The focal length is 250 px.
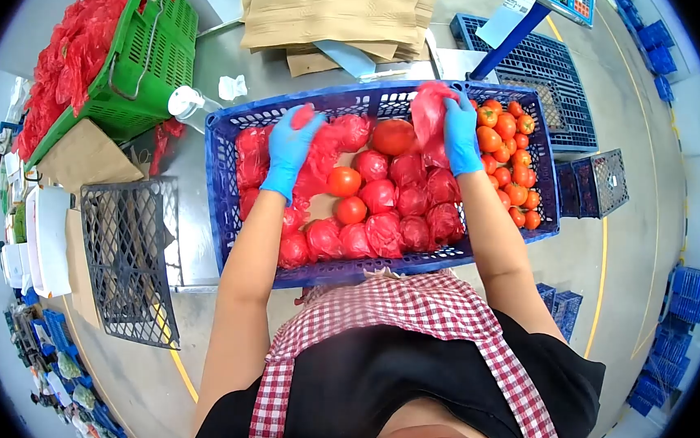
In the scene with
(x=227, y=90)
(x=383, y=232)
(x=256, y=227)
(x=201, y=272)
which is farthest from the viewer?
(x=201, y=272)

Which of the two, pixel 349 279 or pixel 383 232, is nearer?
pixel 349 279

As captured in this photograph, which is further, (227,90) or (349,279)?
(227,90)

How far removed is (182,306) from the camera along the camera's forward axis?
143.0 cm

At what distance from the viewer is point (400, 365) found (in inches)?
7.31

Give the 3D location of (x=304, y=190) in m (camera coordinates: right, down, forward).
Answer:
(-0.081, -0.051, 0.440)

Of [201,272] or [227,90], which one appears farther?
[201,272]

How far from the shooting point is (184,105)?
1.267ft

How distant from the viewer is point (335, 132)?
380mm

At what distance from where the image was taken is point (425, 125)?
0.379 metres

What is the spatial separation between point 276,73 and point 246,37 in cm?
17.6

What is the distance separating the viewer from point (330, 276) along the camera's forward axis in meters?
0.419

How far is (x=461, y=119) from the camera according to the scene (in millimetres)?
343

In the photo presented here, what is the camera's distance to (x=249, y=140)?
1.602 feet

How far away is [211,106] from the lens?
47.3cm

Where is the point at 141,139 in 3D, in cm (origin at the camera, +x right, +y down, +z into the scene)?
(-66.2, -24.9, 56.1)

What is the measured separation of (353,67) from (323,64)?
75 mm

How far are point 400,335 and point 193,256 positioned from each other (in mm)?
634

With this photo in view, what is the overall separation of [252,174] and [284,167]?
0.557 ft

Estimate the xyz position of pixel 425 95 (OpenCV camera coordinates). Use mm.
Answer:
(124, -200, 362)

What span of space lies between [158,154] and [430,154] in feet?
2.434

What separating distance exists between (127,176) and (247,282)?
20.77 inches

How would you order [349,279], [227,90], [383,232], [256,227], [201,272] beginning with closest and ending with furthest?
[256,227]
[349,279]
[383,232]
[227,90]
[201,272]
